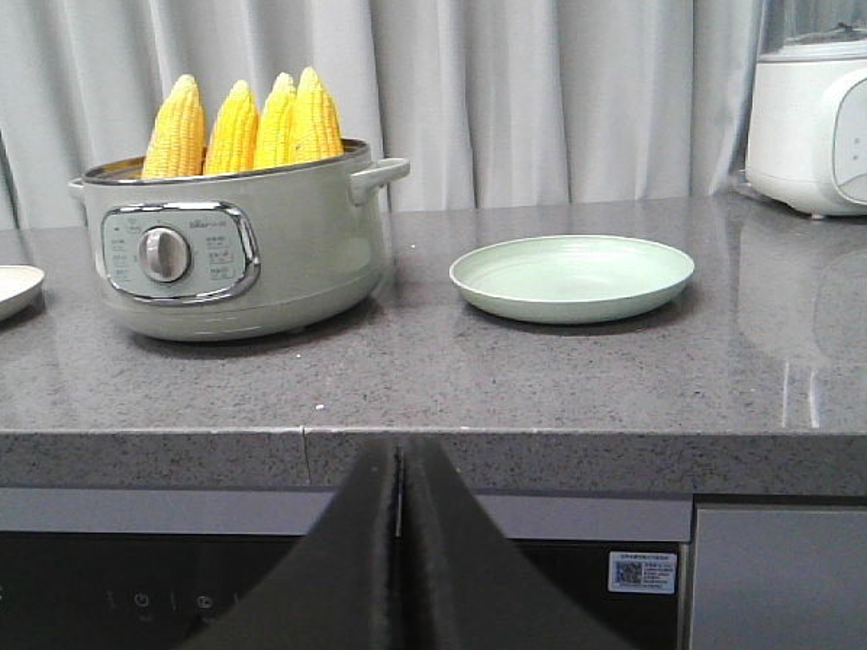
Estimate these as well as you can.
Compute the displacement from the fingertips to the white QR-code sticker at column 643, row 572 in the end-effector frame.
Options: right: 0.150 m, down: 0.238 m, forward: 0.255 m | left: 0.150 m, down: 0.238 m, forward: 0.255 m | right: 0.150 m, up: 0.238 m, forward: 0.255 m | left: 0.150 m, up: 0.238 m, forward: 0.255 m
right: 0.150 m, down: 0.238 m, forward: 0.255 m
